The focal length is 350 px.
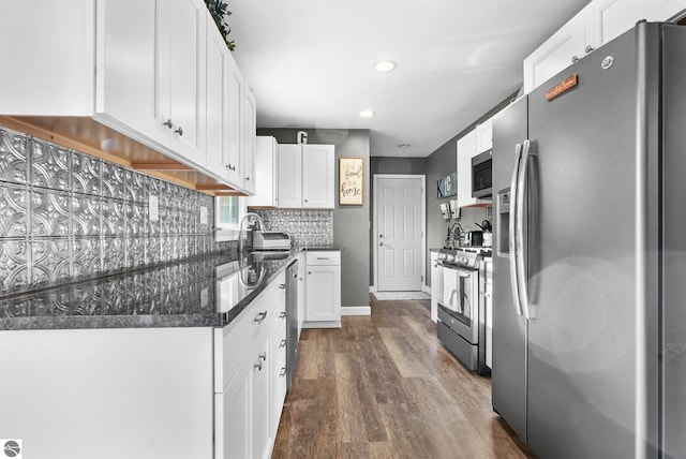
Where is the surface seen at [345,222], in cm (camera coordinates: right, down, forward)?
(4, -9, 459)

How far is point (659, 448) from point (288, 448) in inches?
57.5

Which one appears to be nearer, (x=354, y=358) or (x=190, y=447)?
(x=190, y=447)

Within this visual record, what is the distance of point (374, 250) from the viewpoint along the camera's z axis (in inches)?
244

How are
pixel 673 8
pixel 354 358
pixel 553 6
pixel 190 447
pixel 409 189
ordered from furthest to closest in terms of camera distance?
pixel 409 189
pixel 354 358
pixel 553 6
pixel 673 8
pixel 190 447

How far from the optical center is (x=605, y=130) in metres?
1.22

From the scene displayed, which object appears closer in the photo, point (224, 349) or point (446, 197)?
point (224, 349)

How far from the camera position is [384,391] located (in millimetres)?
2344

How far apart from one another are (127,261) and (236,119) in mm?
1041

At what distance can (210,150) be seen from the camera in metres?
1.67

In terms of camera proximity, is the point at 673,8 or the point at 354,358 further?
the point at 354,358

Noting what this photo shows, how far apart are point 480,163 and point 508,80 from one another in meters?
0.77

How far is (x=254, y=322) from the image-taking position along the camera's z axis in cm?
120

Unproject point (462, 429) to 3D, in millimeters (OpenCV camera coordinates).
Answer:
(656, 1097, 1920)

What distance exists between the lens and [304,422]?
1.97m

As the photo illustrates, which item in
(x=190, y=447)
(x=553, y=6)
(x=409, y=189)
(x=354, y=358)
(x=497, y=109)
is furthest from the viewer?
(x=409, y=189)

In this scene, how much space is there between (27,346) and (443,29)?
8.47 ft

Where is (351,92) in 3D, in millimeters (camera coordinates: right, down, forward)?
(77, -1305, 3342)

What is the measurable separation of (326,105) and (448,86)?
1245 millimetres

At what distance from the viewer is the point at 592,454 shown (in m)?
1.26

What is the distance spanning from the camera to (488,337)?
2.60 meters

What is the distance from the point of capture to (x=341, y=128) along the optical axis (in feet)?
14.8

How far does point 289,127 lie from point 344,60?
1867mm
